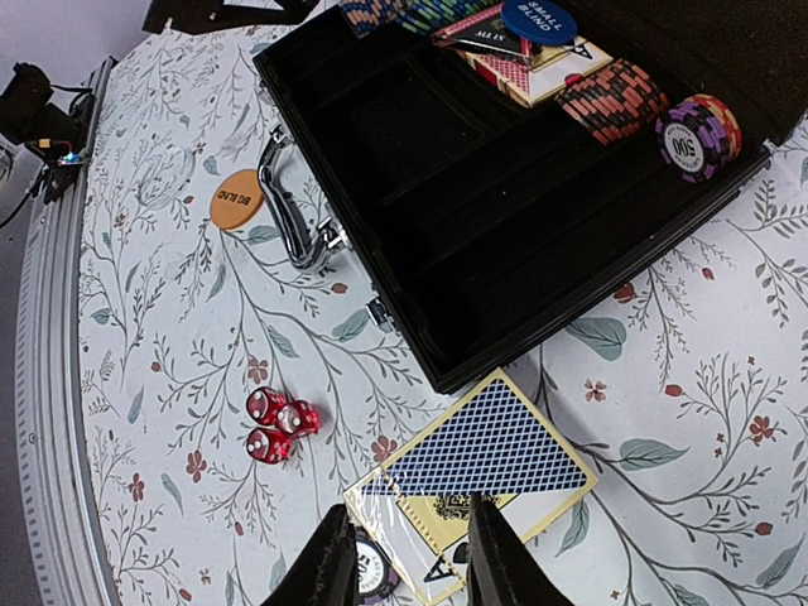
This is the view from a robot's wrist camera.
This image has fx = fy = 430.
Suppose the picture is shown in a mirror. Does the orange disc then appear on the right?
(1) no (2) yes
2
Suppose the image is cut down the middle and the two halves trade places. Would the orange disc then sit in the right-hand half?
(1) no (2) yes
2
